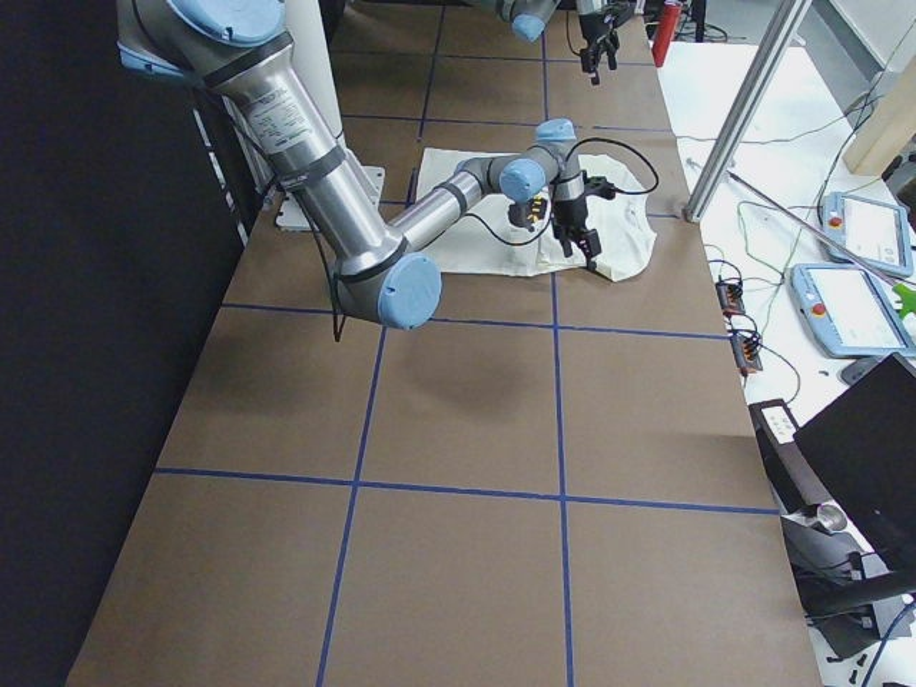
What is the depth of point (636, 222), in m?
1.436
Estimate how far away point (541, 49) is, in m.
1.966
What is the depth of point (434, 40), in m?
2.002
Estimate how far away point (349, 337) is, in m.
1.219
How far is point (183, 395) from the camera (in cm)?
114.4
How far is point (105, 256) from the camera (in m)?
0.909
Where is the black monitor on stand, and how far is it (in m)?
(843, 480), 0.927 m
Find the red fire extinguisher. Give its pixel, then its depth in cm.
(667, 23), 197.1 cm
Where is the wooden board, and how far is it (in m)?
(888, 129), 1.595 m
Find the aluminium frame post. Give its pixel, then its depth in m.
(785, 23), 1.016 m
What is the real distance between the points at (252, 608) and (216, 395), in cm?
43.9
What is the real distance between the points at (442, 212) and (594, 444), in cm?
54.9
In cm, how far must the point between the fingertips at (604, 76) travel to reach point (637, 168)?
27.9
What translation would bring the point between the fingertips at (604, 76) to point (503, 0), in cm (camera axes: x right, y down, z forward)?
-28.4, -17.1, -5.8
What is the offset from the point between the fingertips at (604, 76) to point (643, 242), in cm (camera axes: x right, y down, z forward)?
8.5, 46.7, -6.1
